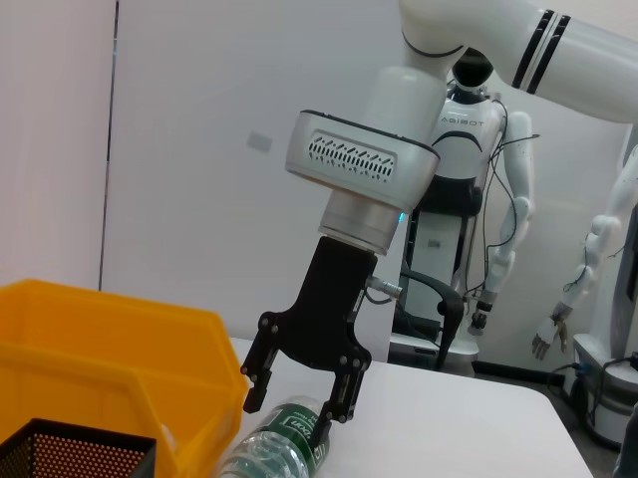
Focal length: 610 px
- Point to a bottle, then give the depth in mm.
- [274, 443], 436mm
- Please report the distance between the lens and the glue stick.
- The camera can't see the glue stick from here.
- What depth does the camera see the spot at pixel [139, 215] at?
- 803mm.
- Estimate the camera's range to the spot at pixel [562, 315].
- 2385mm.
